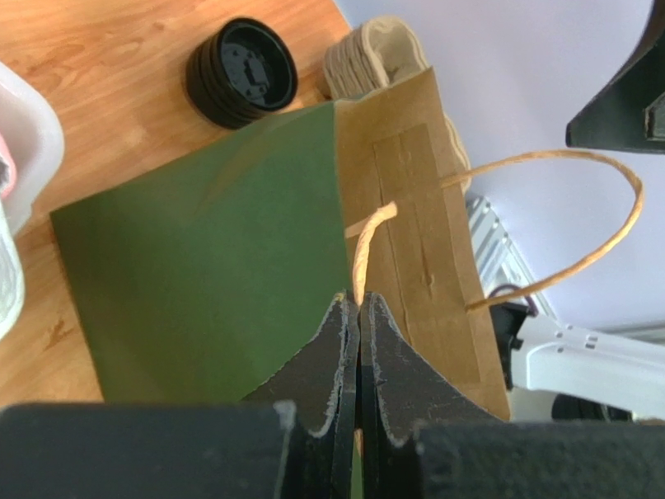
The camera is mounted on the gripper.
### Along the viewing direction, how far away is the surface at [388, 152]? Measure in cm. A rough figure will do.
Estimated at 23 centimeters.

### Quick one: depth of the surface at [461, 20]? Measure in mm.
Its depth is about 679 millimeters.

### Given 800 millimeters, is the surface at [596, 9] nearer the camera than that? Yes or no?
Yes.

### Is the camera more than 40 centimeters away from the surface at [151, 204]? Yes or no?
No.

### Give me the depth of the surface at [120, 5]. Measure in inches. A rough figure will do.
About 19 inches from the camera.

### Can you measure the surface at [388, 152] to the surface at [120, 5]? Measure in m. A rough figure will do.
About 0.38 meters, straight-line.

